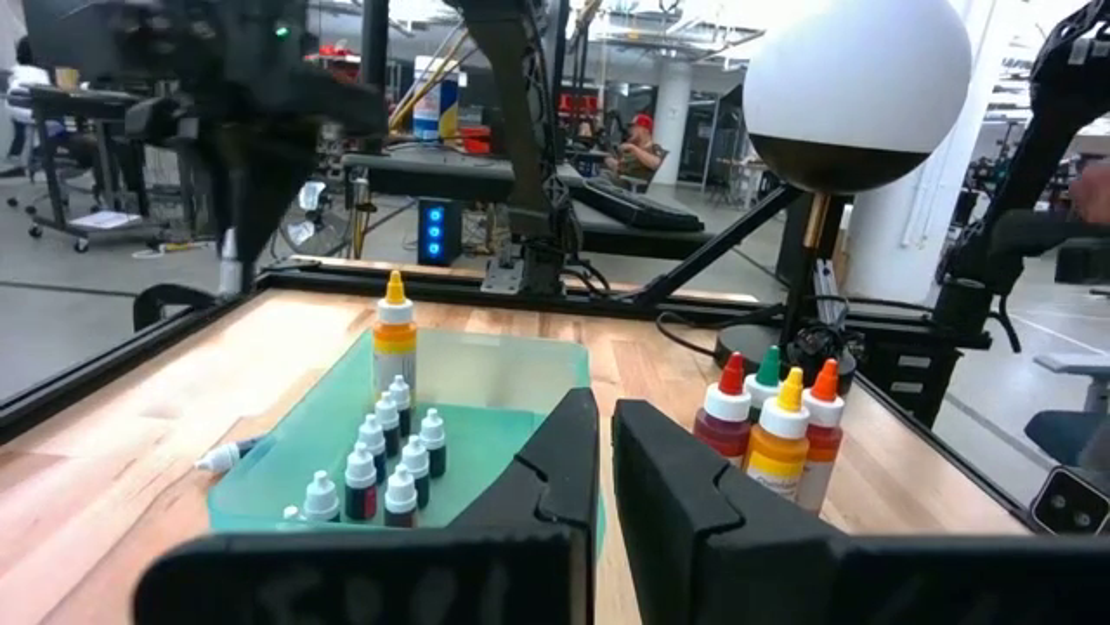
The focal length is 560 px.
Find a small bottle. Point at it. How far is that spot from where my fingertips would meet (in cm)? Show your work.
Where the fingertips would meet: at (612, 416), depth ≈ 11.0 cm
Small bottle: at (776, 448), depth ≈ 35.7 cm
Ahead = object depth - fingertip depth = 35.7 - 11.0 = 24.7 cm
Right of the fingertips ≈ 12.8 cm
Down from the fingertips ≈ 6.4 cm
Distance = sqrt(ahead^2 + right^2 + down^2) = sqrt(24.7^2 + 12.8^2 + 6.4^2) = 28.5 cm
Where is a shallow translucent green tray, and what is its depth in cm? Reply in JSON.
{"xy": [495, 381], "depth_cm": 58.8}
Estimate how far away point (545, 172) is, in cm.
70.4
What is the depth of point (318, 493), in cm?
36.5
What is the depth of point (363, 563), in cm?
3.5
